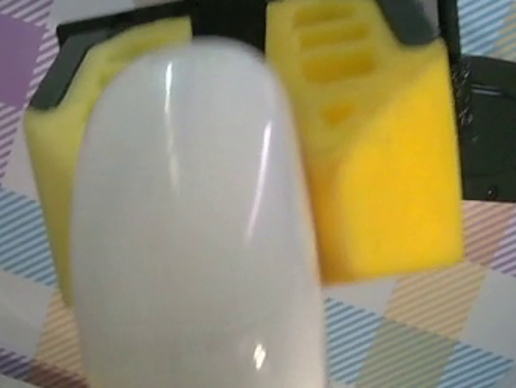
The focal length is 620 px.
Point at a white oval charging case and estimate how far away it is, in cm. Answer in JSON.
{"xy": [199, 294], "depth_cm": 6.7}
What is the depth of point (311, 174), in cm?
7.2
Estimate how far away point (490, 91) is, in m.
0.239
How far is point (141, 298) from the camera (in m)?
0.069
